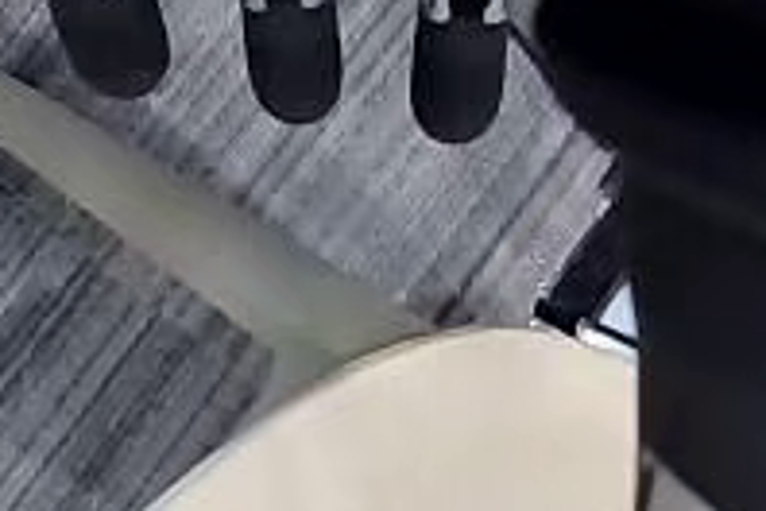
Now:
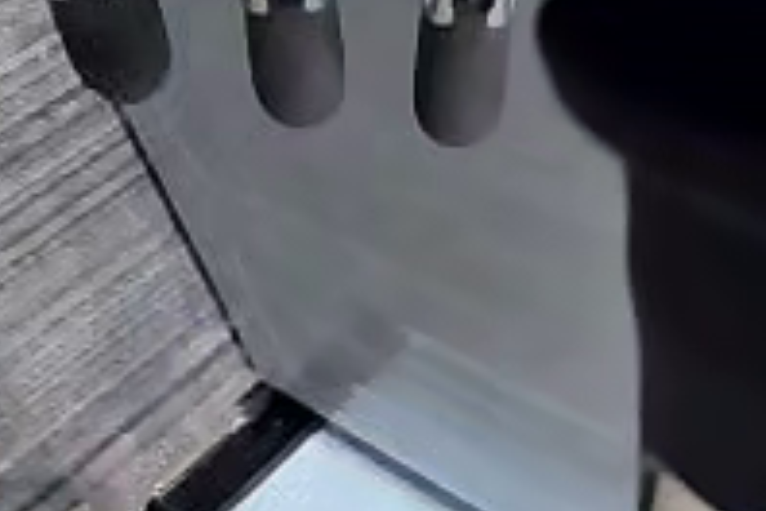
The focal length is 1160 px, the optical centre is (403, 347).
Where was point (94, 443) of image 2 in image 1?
[475, 257]
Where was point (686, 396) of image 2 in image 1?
on the gripper
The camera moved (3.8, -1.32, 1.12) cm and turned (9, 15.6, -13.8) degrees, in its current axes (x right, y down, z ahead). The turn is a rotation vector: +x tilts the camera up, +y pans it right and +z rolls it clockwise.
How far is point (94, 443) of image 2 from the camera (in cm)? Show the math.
In image 1: (475, 257)
Lens distortion: small
With the camera's turn undone = (475, 257) rotated by (-9, -15.6, 13.8) degrees = (155, 420)
Parallax in x = 155 - 94 = 61 px
Pixels from centre = 155 - 403 = -248 px
Depth = (focal length * move right - pixels from centre * move ahead) / parallax = (1160 * 3.8 - (-248) * 1.12) / 61 = (4408 - (-277.76)) / 61 = 4685.76 / 61 = 76.8 cm
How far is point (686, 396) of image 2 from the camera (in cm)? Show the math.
In image 1: it moves with the camera, so can't triangulate
Depth by eye: about 6.3 cm
